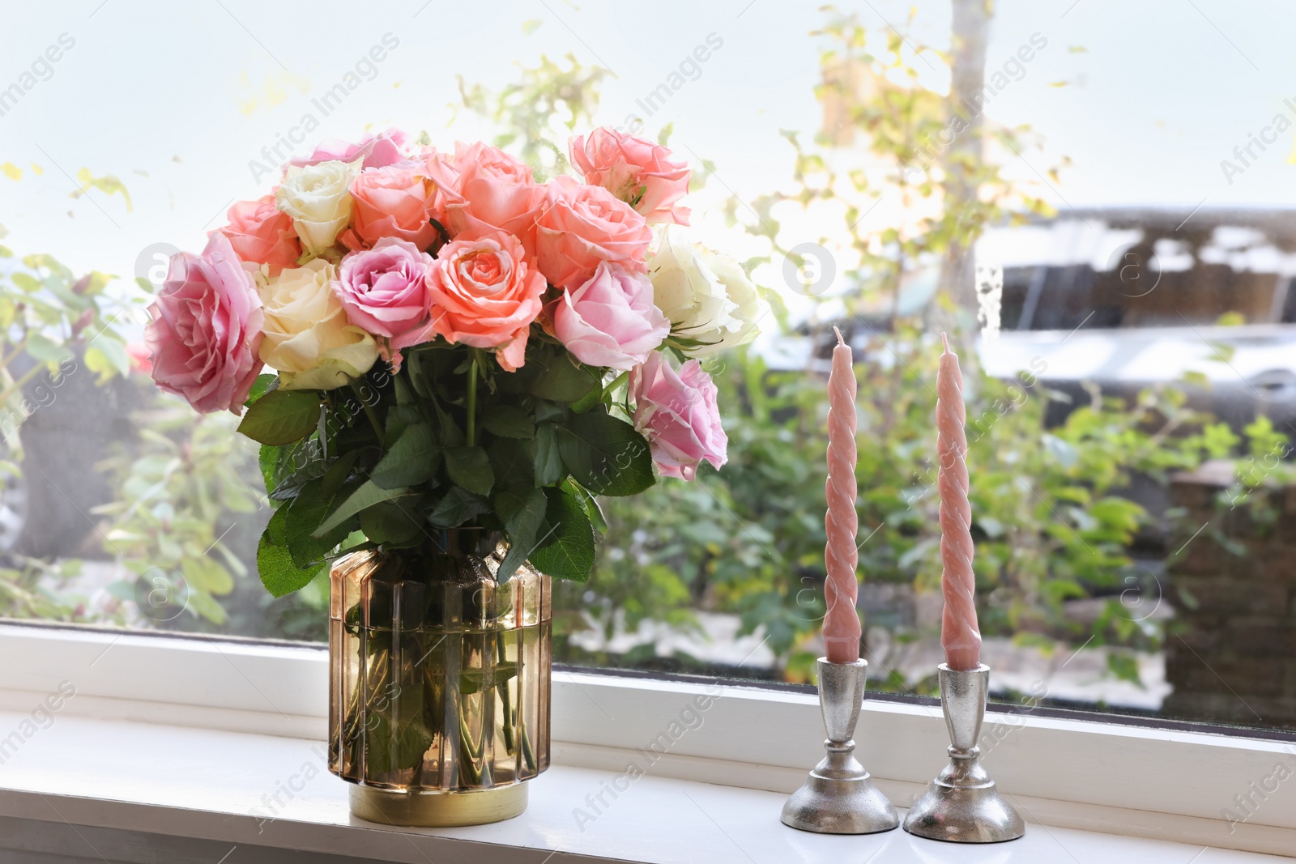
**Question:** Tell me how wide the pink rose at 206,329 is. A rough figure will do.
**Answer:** 70 millimetres

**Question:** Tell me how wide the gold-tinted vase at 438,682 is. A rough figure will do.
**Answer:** 144 millimetres

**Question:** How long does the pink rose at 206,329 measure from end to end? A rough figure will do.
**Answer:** 108 millimetres

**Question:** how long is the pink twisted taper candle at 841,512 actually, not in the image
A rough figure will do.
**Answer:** 224 millimetres

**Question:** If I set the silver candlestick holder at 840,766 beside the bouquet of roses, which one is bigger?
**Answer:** the bouquet of roses

